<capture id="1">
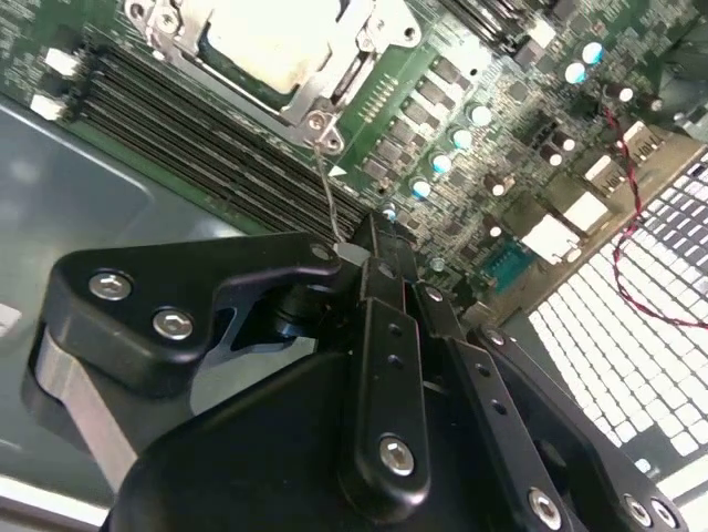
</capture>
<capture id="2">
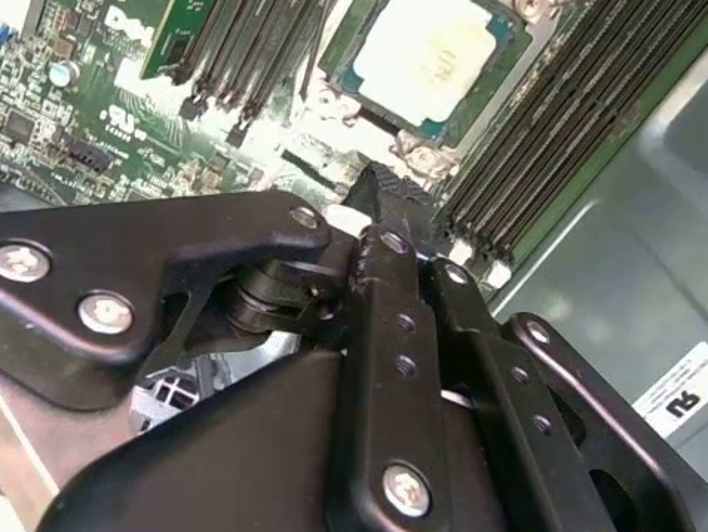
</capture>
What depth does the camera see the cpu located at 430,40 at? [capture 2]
About 21 cm

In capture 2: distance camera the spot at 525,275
About 27 cm

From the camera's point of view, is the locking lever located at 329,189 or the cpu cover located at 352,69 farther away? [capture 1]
The locking lever

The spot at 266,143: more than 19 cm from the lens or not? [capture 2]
Yes

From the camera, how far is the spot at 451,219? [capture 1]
About 22 cm

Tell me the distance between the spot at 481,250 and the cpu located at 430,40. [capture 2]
About 9 cm

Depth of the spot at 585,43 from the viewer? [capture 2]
About 22 cm

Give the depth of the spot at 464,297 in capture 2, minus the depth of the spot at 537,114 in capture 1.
-7 cm

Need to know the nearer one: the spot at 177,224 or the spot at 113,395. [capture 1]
The spot at 113,395

